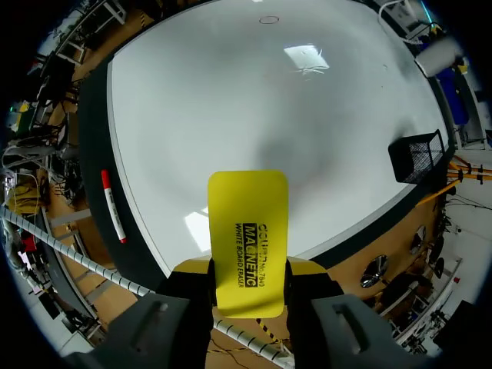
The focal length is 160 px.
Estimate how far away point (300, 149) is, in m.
0.210
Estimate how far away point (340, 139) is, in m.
0.207
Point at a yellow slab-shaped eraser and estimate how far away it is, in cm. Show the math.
Position in the image: (248, 201)
Opposite edges: (211, 244), (286, 244)
Apparent size = 286 - 211 = 75 px
Actual size ≈ 4.3 cm
Distance = focal length * actual size / apparent size = 160 * 4.3 / 75 = 9.2 cm
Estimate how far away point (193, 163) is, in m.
0.214
